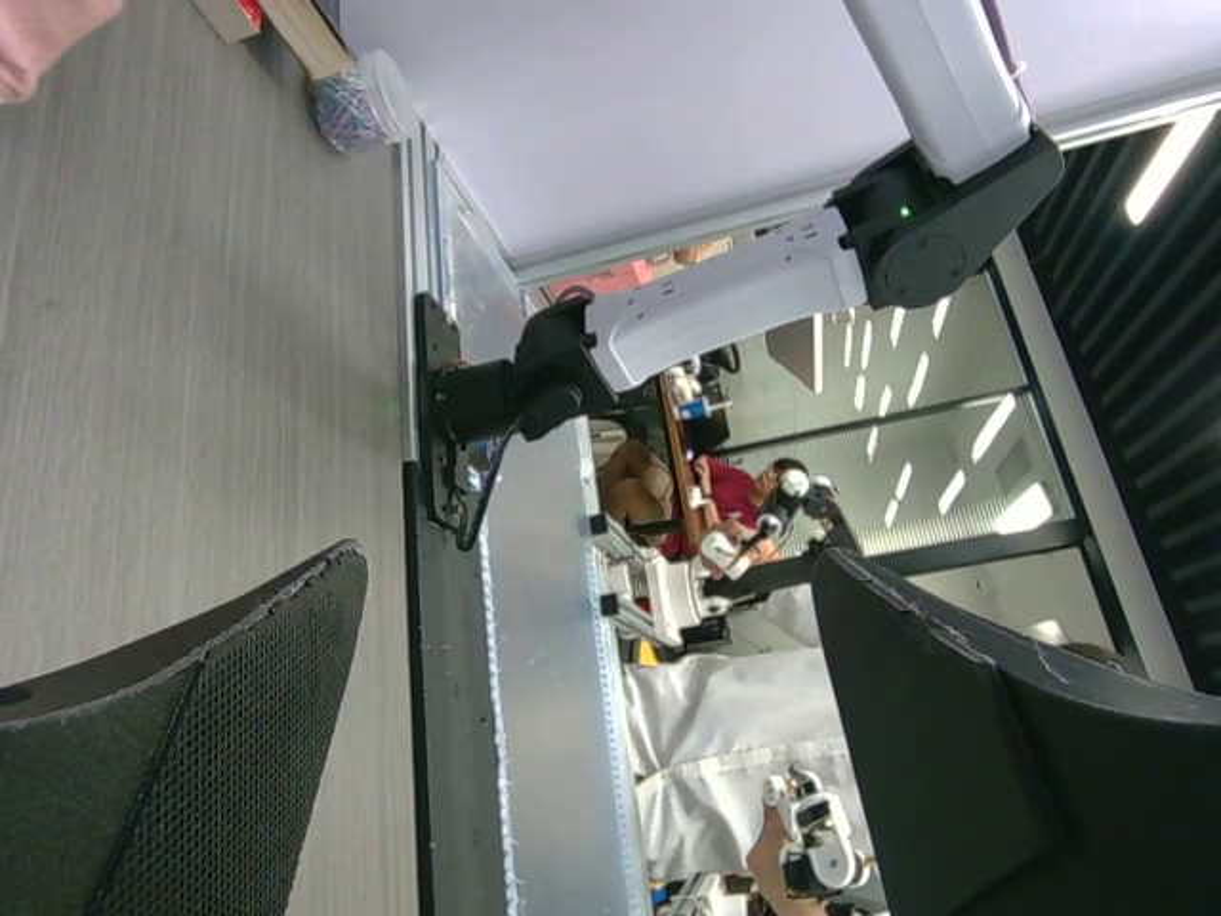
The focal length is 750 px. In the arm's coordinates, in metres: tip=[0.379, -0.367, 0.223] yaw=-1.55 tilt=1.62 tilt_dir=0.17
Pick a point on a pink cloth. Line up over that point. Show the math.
Pink cloth: at (31, 46)
Spot straight below the gripper: left of the picture
Offset right in the picture ~ -0.109 m (measured in the arm's xy plane; from this camera angle, the point appears right of the landing spot)
Offset up in the picture ~ 0.183 m
Picture right, in the arm's axes = (cos(yaw), sin(yaw)) = (cos(-1.55), sin(-1.55)) = (0.021, -1.000)
Picture up, in the arm's axes = (-sin(yaw), cos(yaw)) = (1.000, 0.021)
Move = offset right * picture right + offset up * picture up = -0.109 * (0.021, -1.000) + 0.183 * (1.000, 0.021) = (0.181, 0.113) m
Goal = tip + move = (0.379, -0.367) + (0.181, 0.113) = (0.560, -0.254) m
Length of the move = sqrt(0.181**2 + 0.113**2) = 0.213 m
Lined up already (within 0.02 m)? 0.213 >= 0.02, so no
